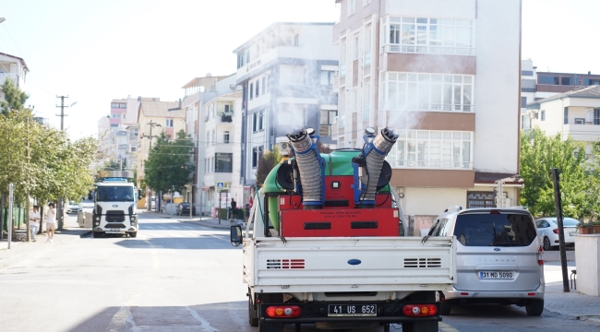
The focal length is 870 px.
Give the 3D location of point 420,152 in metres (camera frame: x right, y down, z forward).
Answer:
(5.82, -0.65, 41.84)

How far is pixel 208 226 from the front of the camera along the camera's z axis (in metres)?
59.7

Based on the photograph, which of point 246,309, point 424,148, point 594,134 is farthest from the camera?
point 594,134

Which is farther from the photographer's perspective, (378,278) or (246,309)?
(246,309)

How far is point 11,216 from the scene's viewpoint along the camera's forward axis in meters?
30.2

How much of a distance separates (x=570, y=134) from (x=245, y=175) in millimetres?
28202

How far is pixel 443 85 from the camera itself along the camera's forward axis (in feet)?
137

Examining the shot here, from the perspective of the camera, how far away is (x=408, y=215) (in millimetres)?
42469

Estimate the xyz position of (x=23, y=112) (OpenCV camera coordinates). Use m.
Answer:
(-11.29, -2.17, 35.38)

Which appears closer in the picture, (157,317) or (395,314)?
(395,314)

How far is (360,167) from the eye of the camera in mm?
10828

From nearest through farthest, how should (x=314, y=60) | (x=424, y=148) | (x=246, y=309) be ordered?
1. (x=246, y=309)
2. (x=314, y=60)
3. (x=424, y=148)

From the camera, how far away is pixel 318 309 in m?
9.52

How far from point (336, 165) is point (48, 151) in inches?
1018

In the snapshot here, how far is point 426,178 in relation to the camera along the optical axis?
42.1 metres

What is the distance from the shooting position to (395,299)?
9.65 meters

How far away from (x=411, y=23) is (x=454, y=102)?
4.39 meters

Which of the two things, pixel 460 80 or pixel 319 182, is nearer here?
pixel 319 182

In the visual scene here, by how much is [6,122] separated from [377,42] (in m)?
18.3

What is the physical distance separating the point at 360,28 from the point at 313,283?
35847 millimetres

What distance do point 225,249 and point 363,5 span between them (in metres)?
17.0

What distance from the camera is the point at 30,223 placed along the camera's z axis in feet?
116

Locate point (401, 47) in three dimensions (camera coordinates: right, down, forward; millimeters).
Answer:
(4883, -5731, 41844)
